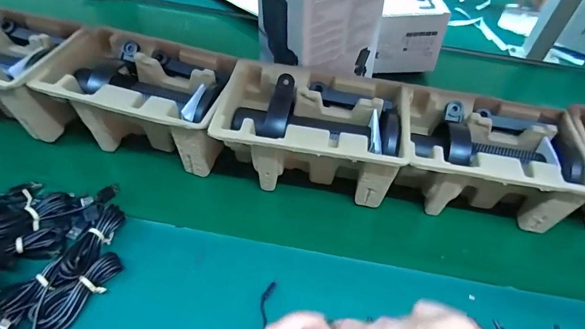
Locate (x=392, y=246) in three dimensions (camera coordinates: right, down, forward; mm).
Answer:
(145, 117, 537)

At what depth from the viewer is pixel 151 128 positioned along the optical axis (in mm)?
517

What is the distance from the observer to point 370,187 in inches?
18.35

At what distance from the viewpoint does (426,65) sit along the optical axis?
66.3cm

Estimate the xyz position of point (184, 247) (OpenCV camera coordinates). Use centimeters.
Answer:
(-12.0, 9.2, 43.0)

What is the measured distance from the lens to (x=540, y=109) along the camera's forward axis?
49.0 centimetres

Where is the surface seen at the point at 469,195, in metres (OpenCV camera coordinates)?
(0.241, 0.042, 0.504)

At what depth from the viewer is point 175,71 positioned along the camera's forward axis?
20.97 inches

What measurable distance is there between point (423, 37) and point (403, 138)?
0.290 meters

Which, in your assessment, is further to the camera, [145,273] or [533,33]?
[533,33]

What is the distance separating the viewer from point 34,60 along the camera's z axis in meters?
0.478

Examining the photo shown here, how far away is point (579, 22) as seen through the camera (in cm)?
73.5

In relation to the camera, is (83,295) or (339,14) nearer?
(83,295)

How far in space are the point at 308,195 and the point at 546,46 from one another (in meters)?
0.583

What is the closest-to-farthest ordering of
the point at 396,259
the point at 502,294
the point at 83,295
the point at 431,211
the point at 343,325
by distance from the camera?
the point at 343,325 → the point at 83,295 → the point at 502,294 → the point at 431,211 → the point at 396,259

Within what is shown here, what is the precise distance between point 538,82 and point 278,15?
0.598m

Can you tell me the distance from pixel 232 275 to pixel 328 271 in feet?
0.386

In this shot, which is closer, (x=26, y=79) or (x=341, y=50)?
(x=26, y=79)

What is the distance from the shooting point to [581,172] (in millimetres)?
423

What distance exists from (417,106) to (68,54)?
0.464m

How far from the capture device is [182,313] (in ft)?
1.364

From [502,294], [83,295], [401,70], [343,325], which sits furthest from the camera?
[401,70]

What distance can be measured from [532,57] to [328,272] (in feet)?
2.049
